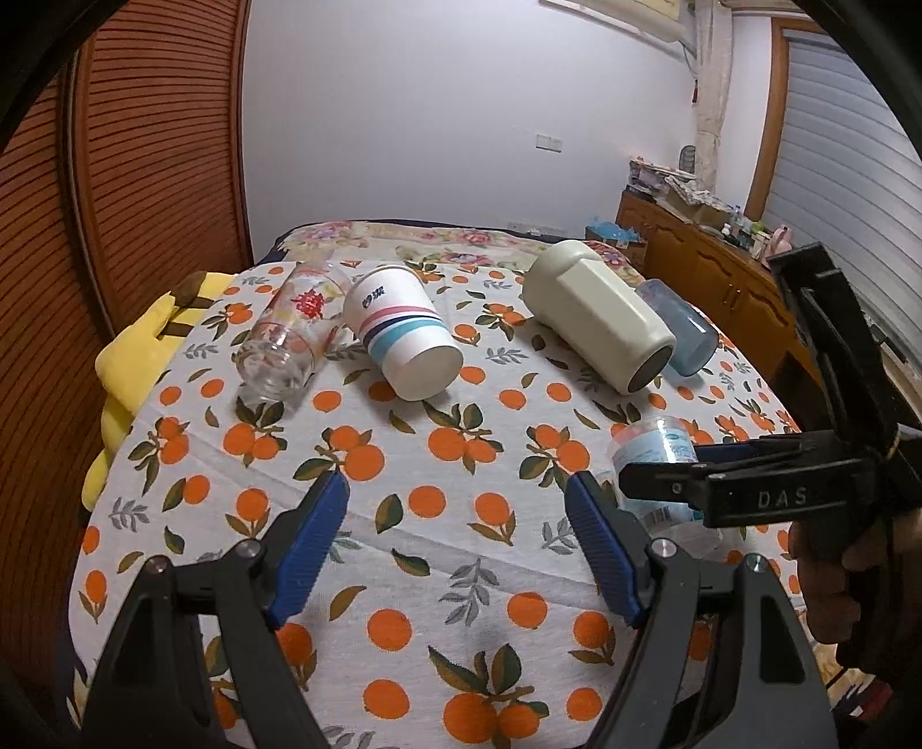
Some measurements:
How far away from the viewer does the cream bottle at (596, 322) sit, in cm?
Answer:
Approximately 26.5 cm.
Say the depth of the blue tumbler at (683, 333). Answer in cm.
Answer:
Close to 29.8 cm.
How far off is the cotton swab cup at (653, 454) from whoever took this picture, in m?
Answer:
Looks like 0.165 m.
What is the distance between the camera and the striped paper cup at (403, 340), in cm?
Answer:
Approximately 22.0 cm.
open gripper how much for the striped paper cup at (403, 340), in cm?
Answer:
About 5.5 cm, judging by the image.
